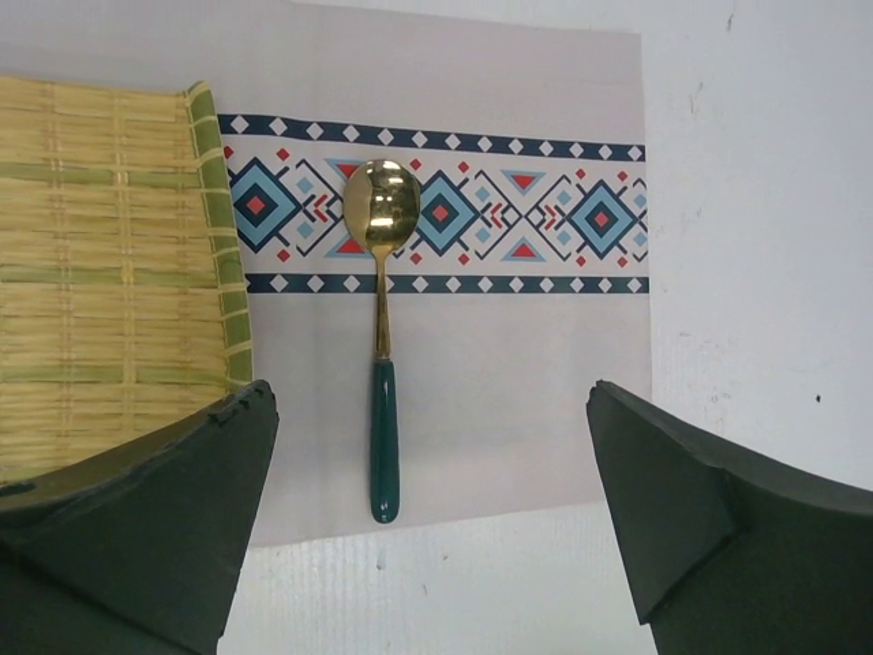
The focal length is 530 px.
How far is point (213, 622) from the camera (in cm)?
10.8
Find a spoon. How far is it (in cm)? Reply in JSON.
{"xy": [383, 194], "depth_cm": 25.6}
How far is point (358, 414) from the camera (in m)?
0.279
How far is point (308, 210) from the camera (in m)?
0.272
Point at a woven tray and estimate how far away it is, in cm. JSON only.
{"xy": [126, 333], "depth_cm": 24.4}
